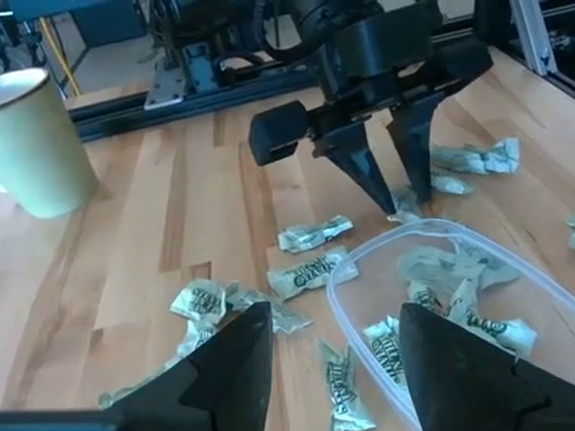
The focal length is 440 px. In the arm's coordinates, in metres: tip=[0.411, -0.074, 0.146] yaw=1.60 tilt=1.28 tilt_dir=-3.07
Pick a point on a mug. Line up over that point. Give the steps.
Mug: at (6, 116)
Spot straight below the gripper: below the picture
Gap right in the picture ≈ -0.255 m
Gap up in the picture ≈ 0.273 m
Picture right, in the arm's axes = (cos(yaw), sin(yaw)) = (cos(1.60), sin(1.60)) = (-0.029, 1.000)
Picture up, in the arm's axes = (-sin(yaw), cos(yaw)) = (-1.000, -0.029)
Move = gap right × picture right + gap up × picture up = -0.255 × (-0.029, 1.000) + 0.273 × (-1.000, -0.029) = (-0.266, -0.263) m
Target = tip + move = (0.411, -0.074) + (-0.266, -0.263) = (0.145, -0.337) m
Distance to move = √((-0.266)² + (-0.263)²) = 0.374 m
Lined up before the move (within 0.02 m)? 0.374 ≥ 0.02, so no
